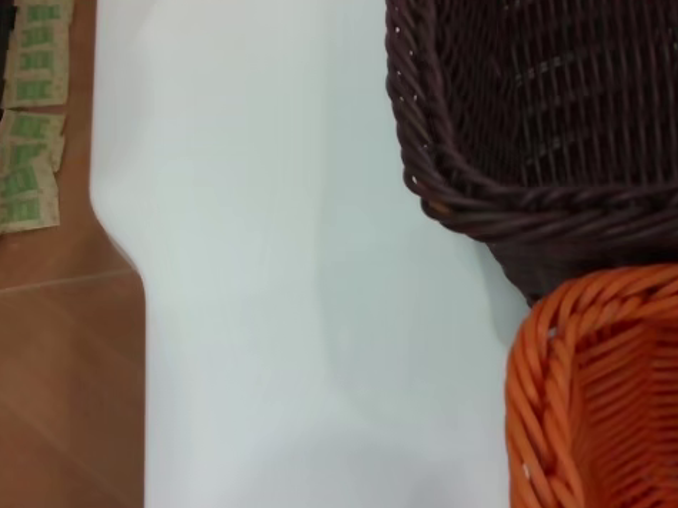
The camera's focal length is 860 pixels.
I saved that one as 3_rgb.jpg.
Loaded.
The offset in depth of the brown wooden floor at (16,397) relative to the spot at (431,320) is 886 mm.
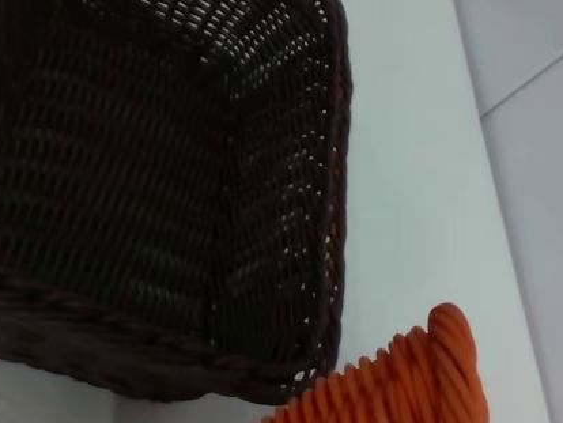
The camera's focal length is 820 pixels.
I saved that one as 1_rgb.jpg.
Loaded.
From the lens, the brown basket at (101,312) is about 310 mm away.
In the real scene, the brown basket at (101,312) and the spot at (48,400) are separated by 99 mm, point to point.
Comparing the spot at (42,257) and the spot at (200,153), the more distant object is the spot at (200,153).
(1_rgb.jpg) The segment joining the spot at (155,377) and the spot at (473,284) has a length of 318 mm.
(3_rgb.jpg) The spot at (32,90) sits 1539 mm from the camera.
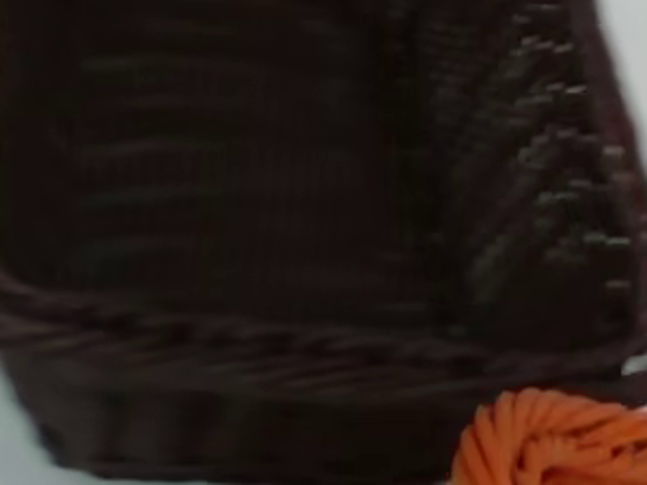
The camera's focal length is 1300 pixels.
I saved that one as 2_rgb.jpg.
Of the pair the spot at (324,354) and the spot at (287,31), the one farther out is the spot at (287,31).
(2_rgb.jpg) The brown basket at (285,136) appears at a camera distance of 480 mm.
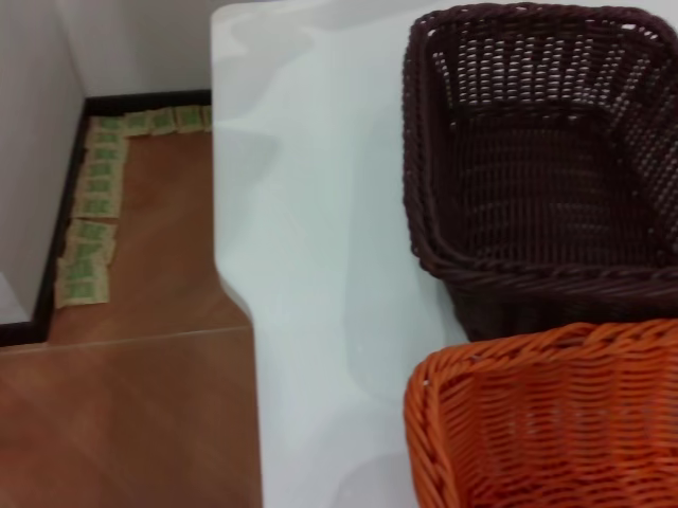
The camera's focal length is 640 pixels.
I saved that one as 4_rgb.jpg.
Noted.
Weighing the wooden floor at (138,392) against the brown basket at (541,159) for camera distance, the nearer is the brown basket.
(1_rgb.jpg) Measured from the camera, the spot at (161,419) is 413 mm away.
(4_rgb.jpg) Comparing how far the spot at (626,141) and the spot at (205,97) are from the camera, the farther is the spot at (205,97).
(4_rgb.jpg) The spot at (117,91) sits 1816 mm from the camera.
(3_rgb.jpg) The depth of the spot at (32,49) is 1601 mm.
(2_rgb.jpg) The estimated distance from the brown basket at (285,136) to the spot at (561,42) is 108 mm.
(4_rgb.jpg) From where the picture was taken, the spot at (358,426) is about 366 mm away.
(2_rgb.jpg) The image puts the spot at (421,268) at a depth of 457 mm.
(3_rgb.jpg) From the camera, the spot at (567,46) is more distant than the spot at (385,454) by 85 mm.
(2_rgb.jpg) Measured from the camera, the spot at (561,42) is 426 mm away.
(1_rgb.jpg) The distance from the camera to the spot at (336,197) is 424 mm.
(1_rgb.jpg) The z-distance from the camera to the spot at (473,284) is 617 mm.
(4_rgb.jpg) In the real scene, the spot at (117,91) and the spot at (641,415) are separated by 1766 mm, point to point.
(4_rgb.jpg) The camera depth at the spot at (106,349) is 1320 mm.
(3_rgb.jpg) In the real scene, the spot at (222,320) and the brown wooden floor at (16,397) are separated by 978 mm, point to point.
